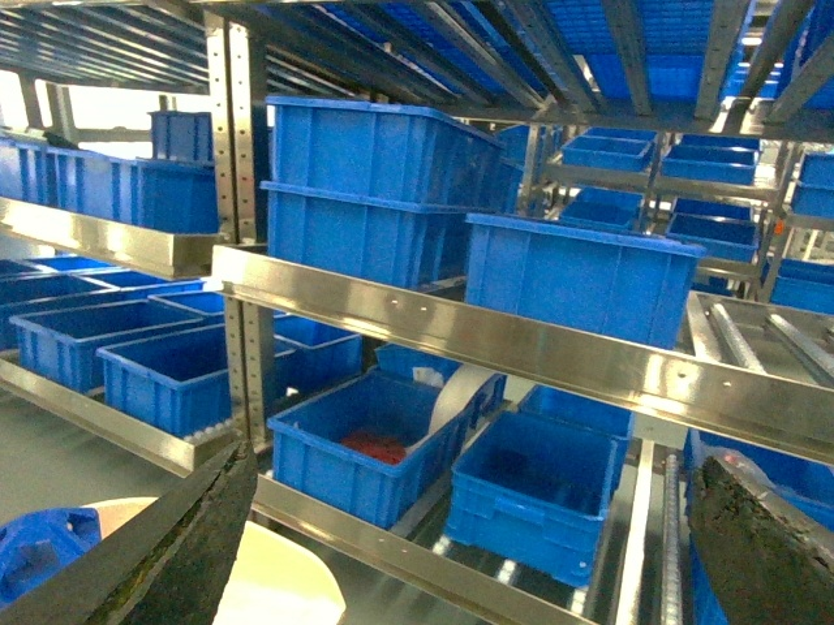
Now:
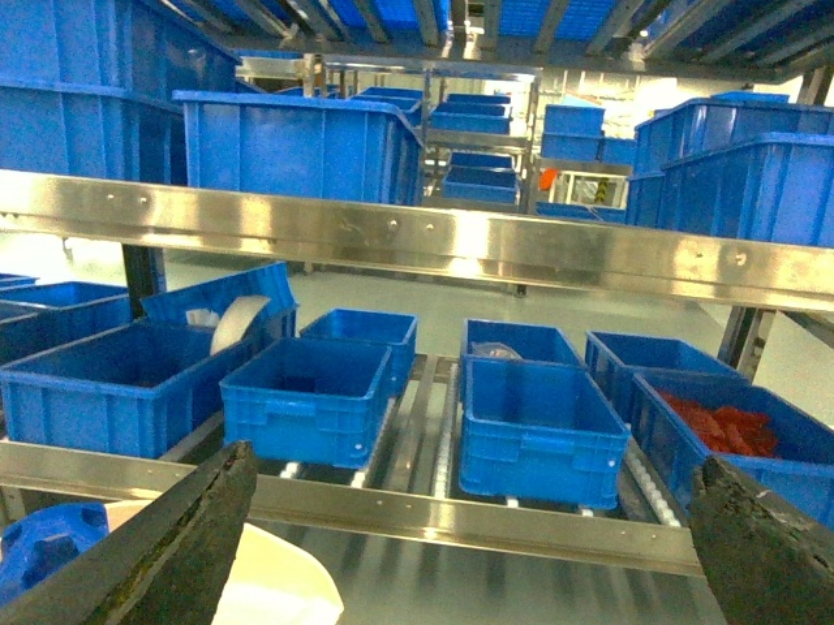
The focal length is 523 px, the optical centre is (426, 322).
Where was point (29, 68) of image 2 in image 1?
[345, 183]
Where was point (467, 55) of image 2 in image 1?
[744, 129]
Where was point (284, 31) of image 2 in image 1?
[540, 103]
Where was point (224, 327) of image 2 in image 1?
[448, 393]
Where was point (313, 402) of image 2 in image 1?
[542, 511]
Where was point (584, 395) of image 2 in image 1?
out of view
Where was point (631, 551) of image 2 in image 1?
out of view
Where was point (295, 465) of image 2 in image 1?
[512, 564]
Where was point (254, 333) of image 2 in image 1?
[474, 401]
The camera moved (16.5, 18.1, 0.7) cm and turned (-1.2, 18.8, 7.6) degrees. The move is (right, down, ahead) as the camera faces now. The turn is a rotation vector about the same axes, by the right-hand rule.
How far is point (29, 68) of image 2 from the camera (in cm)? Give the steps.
Match in image 1: (345, 183)
Lens distortion: small
With the camera's turn undone = (345, 183) rotated by (1.2, -18.8, -7.6) degrees = (130, 179)
Disparity in y = 179 − 68 = 111 px
Pixels from centre = 179 − 322 = -143 px
Depth = (focal length × move down − pixels from centre × move ahead) ÷ disparity = (523 × 18.1 − (-143) × 0.7) ÷ 111 = (9466.3 − (-100.1)) ÷ 111 = 9566.4 ÷ 111 = 86.2 cm
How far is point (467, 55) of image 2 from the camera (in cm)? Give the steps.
Match in image 1: (744, 129)
Lens distortion: small
With the camera's turn undone = (744, 129) rotated by (1.2, -18.8, -7.6) degrees = (519, 115)
Disparity in y = 115 − 55 = 60 px
Pixels from centre = 115 − 322 = -207 px
Depth = (focal length × move down − pixels from centre × move ahead) ÷ disparity = (523 × 18.1 − (-207) × 0.7) ÷ 60 = (9466.3 − (-144.9)) ÷ 60 = 9611.2 ÷ 60 = 160.2 cm
